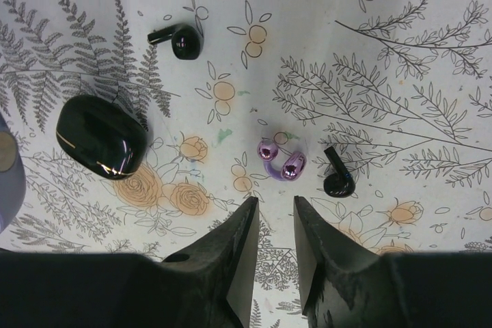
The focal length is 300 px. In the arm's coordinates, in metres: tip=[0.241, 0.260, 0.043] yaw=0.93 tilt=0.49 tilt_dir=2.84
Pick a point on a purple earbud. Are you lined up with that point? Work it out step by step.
Purple earbud: pixel (290, 172)
Spot straight below the gripper: (285, 178)
Gap right in the picture ≈ 0.003 m
Gap up in the picture ≈ 0.003 m
Picture right, in the arm's axes = (cos(yaw), sin(yaw)) = (cos(0.93), sin(0.93)) = (0.598, 0.802)
Picture up, in the arm's axes = (-sin(yaw), cos(yaw)) = (-0.802, 0.598)
Move = gap right × picture right + gap up × picture up = 0.003 × (0.598, 0.802) + 0.003 × (-0.802, 0.598) = (-0.001, 0.004) m
New position = tip + move = (0.241, 0.260) + (-0.001, 0.004) = (0.240, 0.264) m
Length of the move = √((-0.001)² + 0.004²) = 0.004 m
Lined up (within 0.02 m)? 0.004 < 0.02, so yes
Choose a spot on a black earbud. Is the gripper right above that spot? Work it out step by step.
Black earbud: pixel (339, 182)
Spot straight below the gripper: (285, 178)
Gap right in the picture ≈ 0.032 m
Gap up in the picture ≈ -0.001 m
Picture right, in the arm's axes = (cos(yaw), sin(yaw)) = (cos(0.93), sin(0.93)) = (0.598, 0.802)
Picture up, in the arm's axes = (-sin(yaw), cos(yaw)) = (-0.802, 0.598)
Move = gap right × picture right + gap up × picture up = 0.032 × (0.598, 0.802) + (-0.001) × (-0.802, 0.598) = (0.020, 0.025) m
New position = tip + move = (0.241, 0.260) + (0.020, 0.025) = (0.261, 0.285) m
Length of the move = √(0.020² + 0.025²) = 0.032 m
Lined up (within 0.02 m)? 0.032 ≥ 0.02, so no
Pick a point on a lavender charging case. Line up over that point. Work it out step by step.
Lavender charging case: pixel (3, 165)
Spot straight below the gripper: (285, 178)
Gap right in the picture ≈ -0.089 m
Gap up in the picture ≈ 0.036 m
Picture right, in the arm's axes = (cos(yaw), sin(yaw)) = (cos(0.93), sin(0.93)) = (0.598, 0.802)
Picture up, in the arm's axes = (-sin(yaw), cos(yaw)) = (-0.802, 0.598)
Move = gap right × picture right + gap up × picture up = -0.089 × (0.598, 0.802) + 0.036 × (-0.802, 0.598) = (-0.082, -0.050) m
New position = tip + move = (0.241, 0.260) + (-0.082, -0.050) = (0.159, 0.210) m
Length of the move = √((-0.082)² + (-0.050)²) = 0.096 m
Lined up to begin with (within 0.02 m)? 0.096 ≥ 0.02, so no
